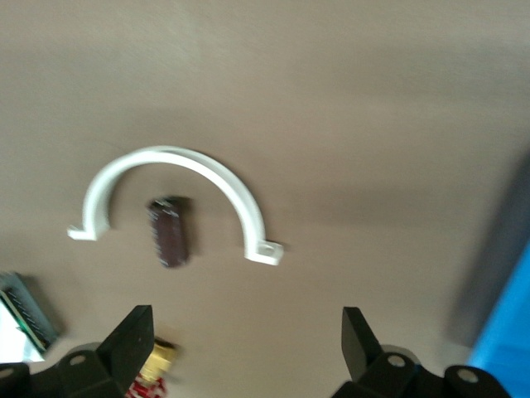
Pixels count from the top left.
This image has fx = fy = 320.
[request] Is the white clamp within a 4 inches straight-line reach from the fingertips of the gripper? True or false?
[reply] false
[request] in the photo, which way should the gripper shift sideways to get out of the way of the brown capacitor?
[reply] right
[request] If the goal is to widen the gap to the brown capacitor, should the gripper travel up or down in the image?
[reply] down
